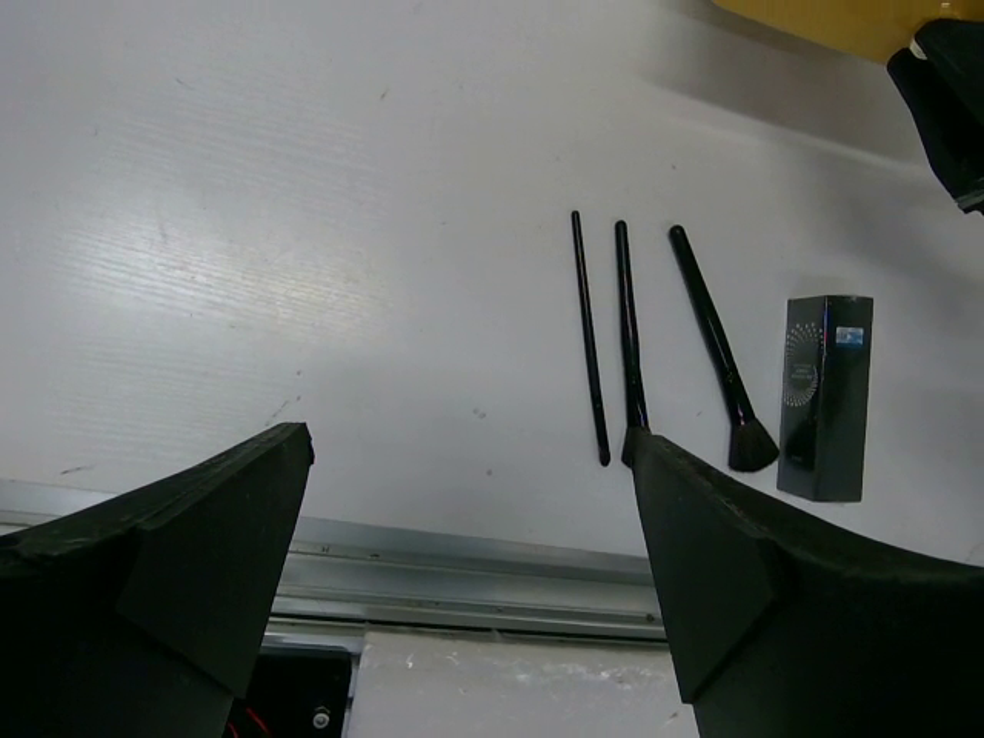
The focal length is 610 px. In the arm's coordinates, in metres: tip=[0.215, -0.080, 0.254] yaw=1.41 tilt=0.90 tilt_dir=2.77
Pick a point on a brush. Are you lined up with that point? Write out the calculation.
Brush: pixel (754, 449)
Going straight down, the gripper lands at: (383, 395)
Gap right in the image ≈ 0.269 m
Gap up in the image ≈ -0.040 m
Image right, in the arm's axes = (cos(yaw), sin(yaw)) = (cos(1.41), sin(1.41)) = (0.160, 0.987)
Image up, in the arm's axes = (-sin(yaw), cos(yaw)) = (-0.987, 0.160)
Move = gap right · image right + gap up · image up = 0.269 · (0.160, 0.987) + (-0.040) · (-0.987, 0.160) = (0.083, 0.259) m
New position = tip + move = (0.215, -0.080) + (0.083, 0.259) = (0.298, 0.179) m
Distance to move = √(0.083² + 0.259²) = 0.272 m
Lined up (within 0.02 m)? 0.272 ≥ 0.02, so no
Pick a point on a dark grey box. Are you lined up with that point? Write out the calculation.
Dark grey box: pixel (827, 329)
Going straight down, the gripper lands at: (383, 395)
Gap right in the image ≈ 0.301 m
Gap up in the image ≈ 0.047 m
Image right, in the arm's axes = (cos(yaw), sin(yaw)) = (cos(1.41), sin(1.41)) = (0.160, 0.987)
Image up, in the arm's axes = (-sin(yaw), cos(yaw)) = (-0.987, 0.160)
Move = gap right · image right + gap up · image up = 0.301 · (0.160, 0.987) + 0.047 · (-0.987, 0.160) = (0.002, 0.305) m
New position = tip + move = (0.215, -0.080) + (0.002, 0.305) = (0.217, 0.225) m
Distance to move = √(0.002² + 0.305²) = 0.305 m
Lined up (within 0.02 m)? 0.305 ≥ 0.02, so no
